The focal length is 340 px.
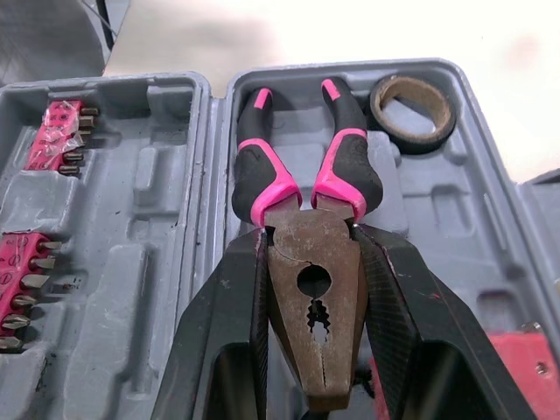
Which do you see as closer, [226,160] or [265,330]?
[265,330]

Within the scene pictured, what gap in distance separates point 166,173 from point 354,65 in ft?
0.356

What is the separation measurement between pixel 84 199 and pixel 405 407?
160 mm

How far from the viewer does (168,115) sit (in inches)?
7.18

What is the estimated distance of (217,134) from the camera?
162mm

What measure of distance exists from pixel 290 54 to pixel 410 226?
0.133 metres

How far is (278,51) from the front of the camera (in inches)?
8.43

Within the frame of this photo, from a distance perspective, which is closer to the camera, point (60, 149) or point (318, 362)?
point (318, 362)

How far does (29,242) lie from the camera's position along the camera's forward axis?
14.2 cm

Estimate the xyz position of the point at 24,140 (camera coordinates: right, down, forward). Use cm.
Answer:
(-14.5, -3.9, 19.0)

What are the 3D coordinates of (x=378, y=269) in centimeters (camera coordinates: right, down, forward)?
(2.1, 1.3, 7.6)

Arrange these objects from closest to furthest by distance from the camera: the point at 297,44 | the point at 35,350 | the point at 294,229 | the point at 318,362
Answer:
1. the point at 318,362
2. the point at 294,229
3. the point at 35,350
4. the point at 297,44

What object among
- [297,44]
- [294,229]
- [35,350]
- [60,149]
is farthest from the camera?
[297,44]

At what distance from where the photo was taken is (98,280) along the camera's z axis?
0.141 m

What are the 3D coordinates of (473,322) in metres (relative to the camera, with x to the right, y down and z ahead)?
(0.034, 0.020, 0.060)

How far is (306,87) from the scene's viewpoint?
0.179 metres

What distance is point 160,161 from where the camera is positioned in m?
0.168

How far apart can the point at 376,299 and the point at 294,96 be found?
5.20 inches

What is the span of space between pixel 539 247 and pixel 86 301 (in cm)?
17.6

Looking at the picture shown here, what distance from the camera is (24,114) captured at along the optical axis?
190 millimetres

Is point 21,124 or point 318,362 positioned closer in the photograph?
point 318,362

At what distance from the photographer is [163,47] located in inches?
8.84

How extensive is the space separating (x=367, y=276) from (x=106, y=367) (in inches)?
3.82
